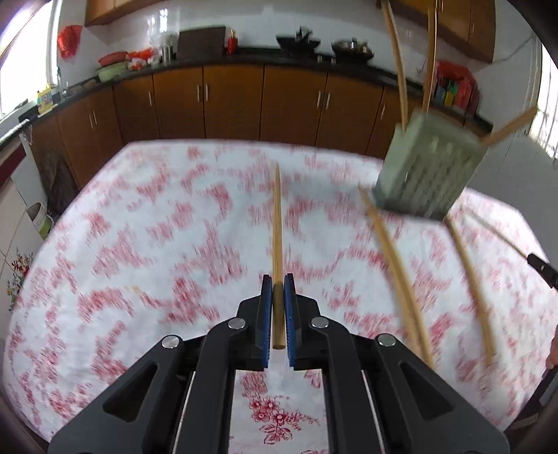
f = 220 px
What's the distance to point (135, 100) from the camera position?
About 106.6 centimetres
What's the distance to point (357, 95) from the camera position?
About 108.5 centimetres
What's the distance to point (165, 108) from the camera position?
About 114.9 centimetres
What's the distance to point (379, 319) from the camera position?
About 16.0 centimetres
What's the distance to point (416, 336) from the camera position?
About 14.3 centimetres
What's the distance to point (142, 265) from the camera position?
About 17.1 centimetres
